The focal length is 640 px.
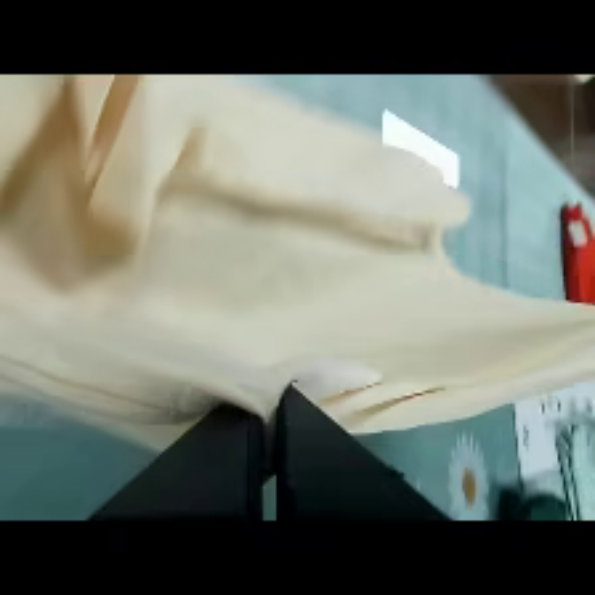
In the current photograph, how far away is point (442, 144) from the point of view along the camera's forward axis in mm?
785

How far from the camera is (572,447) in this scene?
108.4 cm

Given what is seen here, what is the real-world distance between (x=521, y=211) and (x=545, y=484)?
42.5 cm

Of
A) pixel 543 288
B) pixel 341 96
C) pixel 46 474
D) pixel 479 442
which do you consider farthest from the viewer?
pixel 543 288

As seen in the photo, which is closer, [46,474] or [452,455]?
[46,474]

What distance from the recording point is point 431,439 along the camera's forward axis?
716 millimetres

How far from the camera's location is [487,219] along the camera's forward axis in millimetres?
881

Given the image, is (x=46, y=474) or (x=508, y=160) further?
(x=508, y=160)

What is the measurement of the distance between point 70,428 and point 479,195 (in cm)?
67.2

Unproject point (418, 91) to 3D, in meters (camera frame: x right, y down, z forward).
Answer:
(0.165, -0.254, 0.749)

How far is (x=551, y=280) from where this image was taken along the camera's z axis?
108.3 centimetres

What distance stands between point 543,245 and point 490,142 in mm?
244

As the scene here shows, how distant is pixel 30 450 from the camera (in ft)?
1.13

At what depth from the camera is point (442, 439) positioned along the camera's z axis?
73.4 cm

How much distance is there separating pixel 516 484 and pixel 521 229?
385 mm

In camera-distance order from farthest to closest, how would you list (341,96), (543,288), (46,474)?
(543,288), (341,96), (46,474)

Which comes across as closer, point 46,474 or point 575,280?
point 46,474

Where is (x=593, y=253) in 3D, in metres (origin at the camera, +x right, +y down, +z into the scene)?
(0.618, -0.106, 1.246)

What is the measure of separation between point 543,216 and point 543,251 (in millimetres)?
64

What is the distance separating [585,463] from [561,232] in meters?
0.42

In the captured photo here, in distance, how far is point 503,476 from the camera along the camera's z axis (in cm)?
86.1

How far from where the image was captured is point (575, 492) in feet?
3.50

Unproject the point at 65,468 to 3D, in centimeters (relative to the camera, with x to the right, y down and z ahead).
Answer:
(-12.0, 9.1, 35.9)
